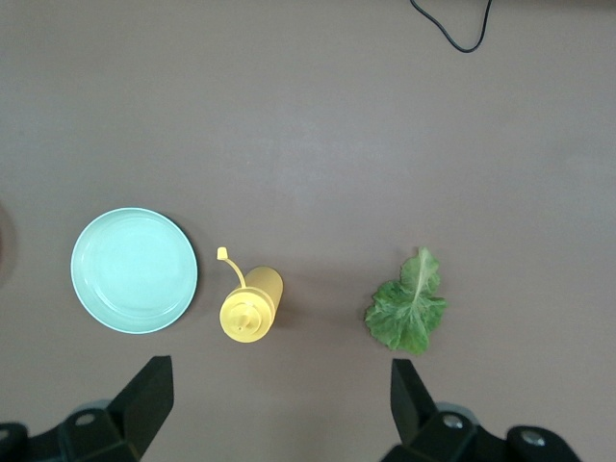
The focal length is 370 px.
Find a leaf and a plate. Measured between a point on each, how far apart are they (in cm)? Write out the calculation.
Leaf: pixel (402, 315), depth: about 58.1 cm
Plate: pixel (133, 262), depth: about 58.9 cm
Offset across the image: about 43.3 cm
Depth offset = 58.9 - 58.1 = 0.8 cm
Straight-line distance = sqrt(offset across the image^2 + depth offset^2) = sqrt(43.3^2 + 0.8^2) = 43.3 cm
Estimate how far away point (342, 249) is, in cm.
59.1
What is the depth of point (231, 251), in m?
0.594
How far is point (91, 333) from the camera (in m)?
0.609
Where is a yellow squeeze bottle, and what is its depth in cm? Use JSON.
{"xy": [248, 308], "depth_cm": 42.5}
